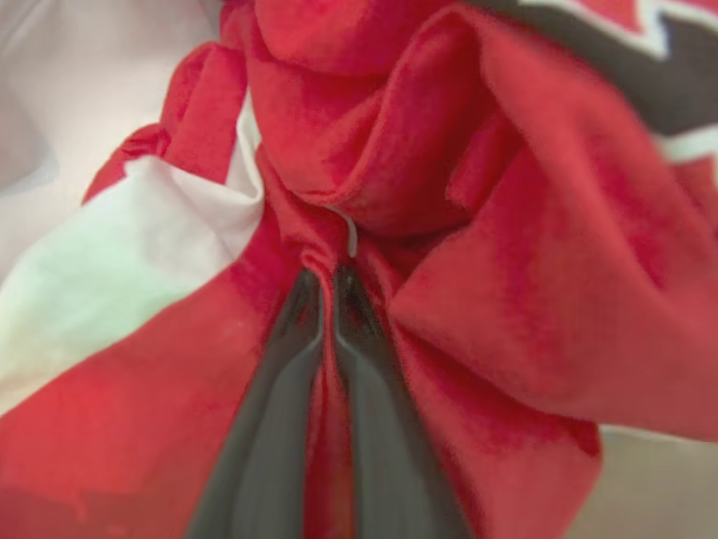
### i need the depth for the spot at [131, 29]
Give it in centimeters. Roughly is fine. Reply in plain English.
The spot at [131, 29] is at a depth of 11 centimeters.

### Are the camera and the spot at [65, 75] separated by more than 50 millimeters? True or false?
true

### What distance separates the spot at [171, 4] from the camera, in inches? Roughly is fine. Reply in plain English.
The spot at [171, 4] sits 5 inches from the camera.

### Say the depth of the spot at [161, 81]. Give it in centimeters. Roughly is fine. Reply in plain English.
Seen from the camera, the spot at [161, 81] lies at a depth of 13 centimeters.

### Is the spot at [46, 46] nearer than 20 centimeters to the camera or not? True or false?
true

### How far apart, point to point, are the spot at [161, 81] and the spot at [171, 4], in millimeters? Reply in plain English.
The real-world distance between the spot at [161, 81] and the spot at [171, 4] is approximately 26 millimeters.

